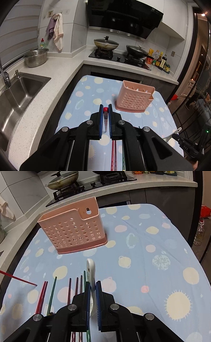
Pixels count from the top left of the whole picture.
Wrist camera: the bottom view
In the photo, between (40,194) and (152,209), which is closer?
(152,209)

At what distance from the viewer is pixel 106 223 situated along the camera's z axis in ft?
1.48

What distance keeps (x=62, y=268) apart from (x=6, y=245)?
1.763ft

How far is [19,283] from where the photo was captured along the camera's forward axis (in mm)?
325

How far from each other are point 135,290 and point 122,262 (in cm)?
8.8

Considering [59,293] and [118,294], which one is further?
[59,293]

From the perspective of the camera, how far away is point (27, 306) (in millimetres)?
259

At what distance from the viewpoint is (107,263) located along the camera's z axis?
1.009ft

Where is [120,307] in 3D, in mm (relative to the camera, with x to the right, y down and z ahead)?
(11, 38, 77)

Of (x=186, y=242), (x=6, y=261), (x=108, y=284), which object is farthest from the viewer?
(x=6, y=261)

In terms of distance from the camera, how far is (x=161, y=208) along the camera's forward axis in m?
0.76

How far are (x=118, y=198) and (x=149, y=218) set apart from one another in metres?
0.39

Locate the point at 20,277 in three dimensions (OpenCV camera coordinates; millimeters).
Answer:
(-325, 84, 343)

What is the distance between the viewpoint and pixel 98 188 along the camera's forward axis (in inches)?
27.66

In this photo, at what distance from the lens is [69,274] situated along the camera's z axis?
310 millimetres

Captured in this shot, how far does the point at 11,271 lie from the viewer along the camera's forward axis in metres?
0.42

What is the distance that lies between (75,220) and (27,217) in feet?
2.40
